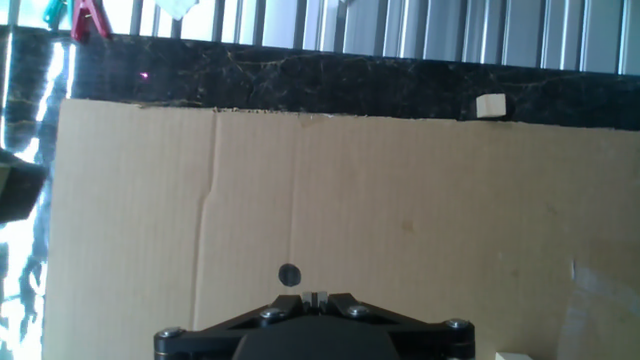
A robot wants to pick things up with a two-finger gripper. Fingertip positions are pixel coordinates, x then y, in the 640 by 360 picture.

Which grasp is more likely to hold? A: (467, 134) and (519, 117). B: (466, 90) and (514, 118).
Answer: B

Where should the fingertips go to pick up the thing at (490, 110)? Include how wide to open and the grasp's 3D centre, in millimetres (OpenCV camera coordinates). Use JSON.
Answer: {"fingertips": [[468, 109], [509, 105]], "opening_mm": 40, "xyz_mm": [160, -66, 438]}

